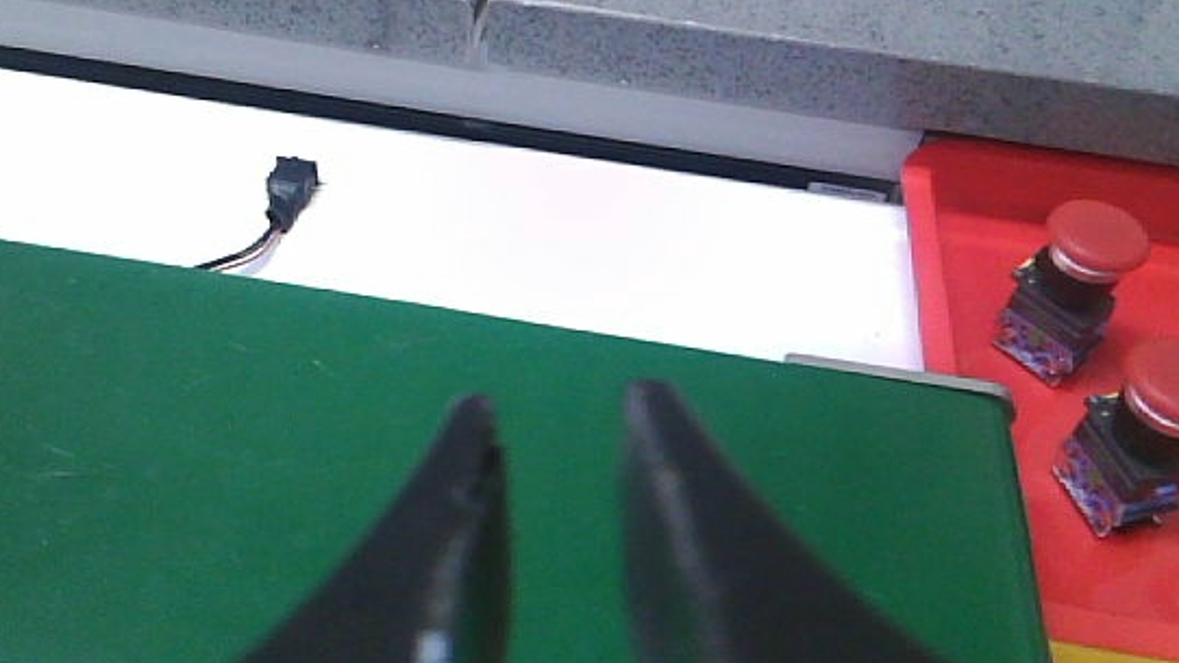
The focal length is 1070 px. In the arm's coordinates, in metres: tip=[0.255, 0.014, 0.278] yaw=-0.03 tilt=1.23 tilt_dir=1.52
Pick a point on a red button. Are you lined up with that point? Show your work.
Red button: pixel (1097, 235)
Spot straight below the gripper: below the image
Gap right in the image ≈ 0.215 m
Gap up in the image ≈ 0.240 m
Image right, in the arm's axes = (cos(yaw), sin(yaw)) = (cos(-0.03), sin(-0.03)) = (1.000, -0.030)
Image up, in the arm's axes = (-sin(yaw), cos(yaw)) = (0.030, 1.000)
Move = gap right × image right + gap up × image up = 0.215 × (1.000, -0.030) + 0.240 × (0.030, 1.000) = (0.222, 0.234) m
Target = tip + move = (0.255, 0.014) + (0.222, 0.234) = (0.477, 0.248) m
Distance to move = √(0.222² + 0.234²) = 0.323 m
Lined up (within 0.02 m)? 0.323 ≥ 0.02, so no
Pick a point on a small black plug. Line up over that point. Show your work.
Small black plug: pixel (294, 177)
Spot straight below the gripper: below the image
Gap right in the image ≈ -0.120 m
Gap up in the image ≈ 0.330 m
Image right, in the arm's axes = (cos(yaw), sin(yaw)) = (cos(-0.03), sin(-0.03)) = (1.000, -0.030)
Image up, in the arm's axes = (-sin(yaw), cos(yaw)) = (0.030, 1.000)
Move = gap right × image right + gap up × image up = -0.120 × (1.000, -0.030) + 0.330 × (0.030, 1.000) = (-0.110, 0.334) m
Target = tip + move = (0.255, 0.014) + (-0.110, 0.334) = (0.145, 0.348) m
Distance to move = √((-0.110)² + 0.334²) = 0.352 m
Lined up before the move (within 0.02 m)? 0.352 ≥ 0.02, so no
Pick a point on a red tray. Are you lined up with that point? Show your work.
Red tray: pixel (1164, 590)
Spot straight below the gripper: below the image
Gap right in the image ≈ 0.227 m
Gap up in the image ≈ 0.136 m
Image right, in the arm's axes = (cos(yaw), sin(yaw)) = (cos(-0.03), sin(-0.03)) = (1.000, -0.030)
Image up, in the arm's axes = (-sin(yaw), cos(yaw)) = (0.030, 1.000)
Move = gap right × image right + gap up × image up = 0.227 × (1.000, -0.030) + 0.136 × (0.030, 1.000) = (0.231, 0.129) m
Target = tip + move = (0.255, 0.014) + (0.231, 0.129) = (0.486, 0.143) m
Distance to move = √(0.231² + 0.129²) = 0.265 m
Lined up (within 0.02 m)? 0.265 ≥ 0.02, so no
